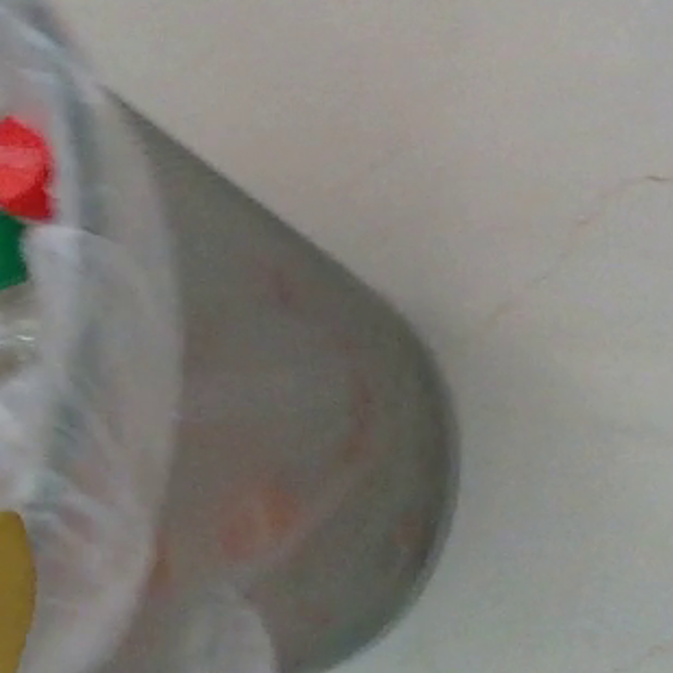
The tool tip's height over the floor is 30.7 cm.
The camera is 39.8 cm above the floor.
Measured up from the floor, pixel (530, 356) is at 0.0 cm.
